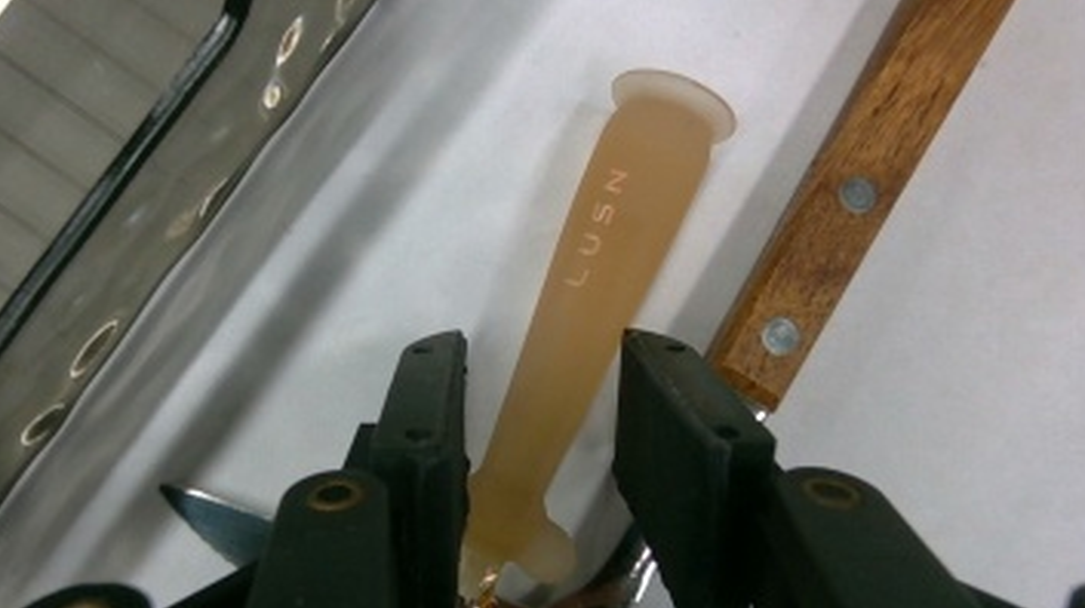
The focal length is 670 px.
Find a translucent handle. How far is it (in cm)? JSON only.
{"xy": [671, 121], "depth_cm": 11.3}
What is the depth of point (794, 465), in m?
0.116
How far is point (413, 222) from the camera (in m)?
0.115
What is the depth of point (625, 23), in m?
0.118
